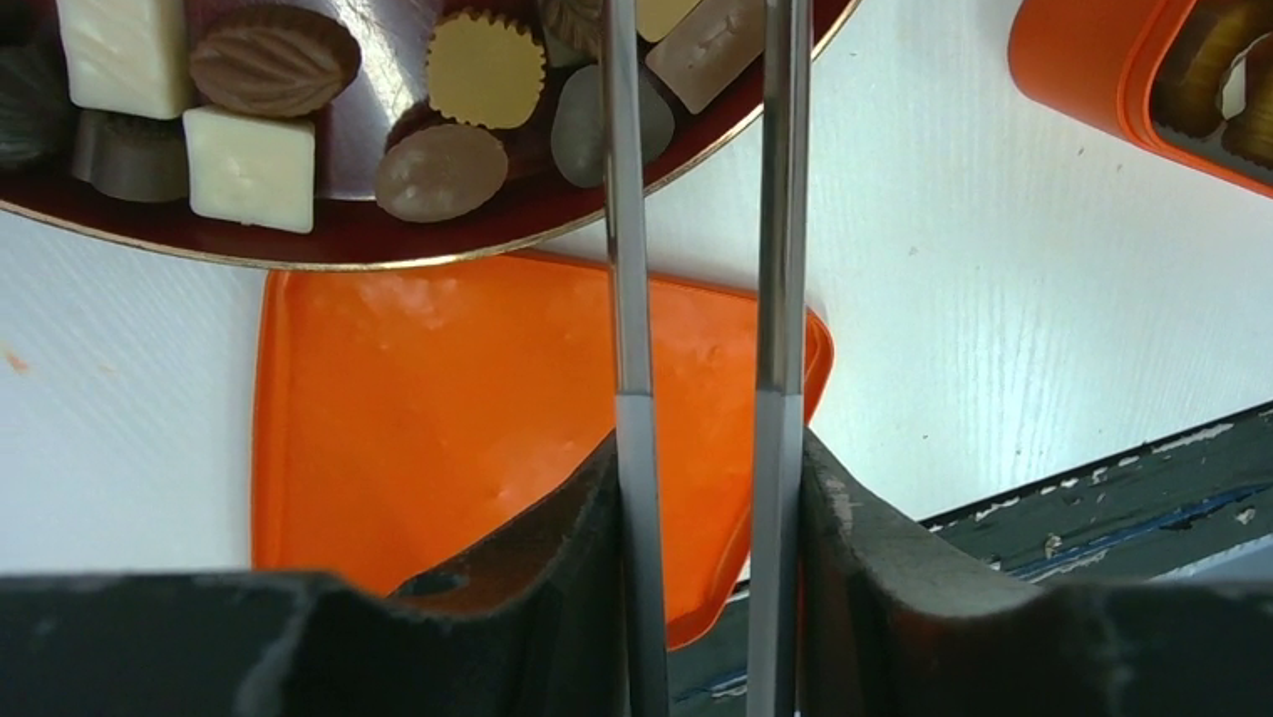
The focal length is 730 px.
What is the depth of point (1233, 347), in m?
0.34
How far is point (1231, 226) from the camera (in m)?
0.30
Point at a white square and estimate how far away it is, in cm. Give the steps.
Pixel: (248, 151)
Opposite edges: (240, 222), (255, 119)
Apparent span = sqrt((255 - 240)^2 + (222 - 119)^2) = 104 px
Real span: about 2.7 cm
Distance from the camera = focal length * real span / apparent span = 730 * 2.7 / 104 = 19.0 cm
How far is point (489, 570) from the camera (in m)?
0.08
